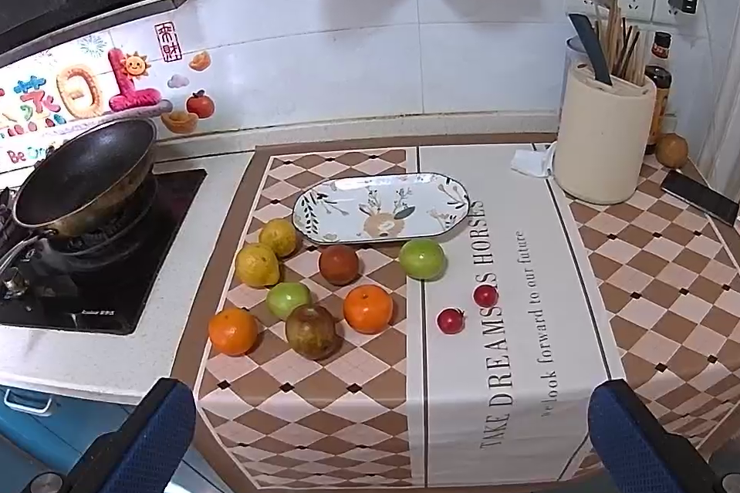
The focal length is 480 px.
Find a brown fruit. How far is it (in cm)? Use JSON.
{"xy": [309, 326], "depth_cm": 56.1}
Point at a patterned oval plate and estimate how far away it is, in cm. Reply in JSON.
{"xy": [378, 207], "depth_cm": 77.8}
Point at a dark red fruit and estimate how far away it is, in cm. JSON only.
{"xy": [451, 319], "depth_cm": 59.4}
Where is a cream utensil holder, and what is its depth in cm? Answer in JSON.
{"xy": [606, 124], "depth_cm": 65.7}
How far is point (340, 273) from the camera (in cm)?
65.1
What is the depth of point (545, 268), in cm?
66.5
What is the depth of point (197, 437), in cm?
60.1
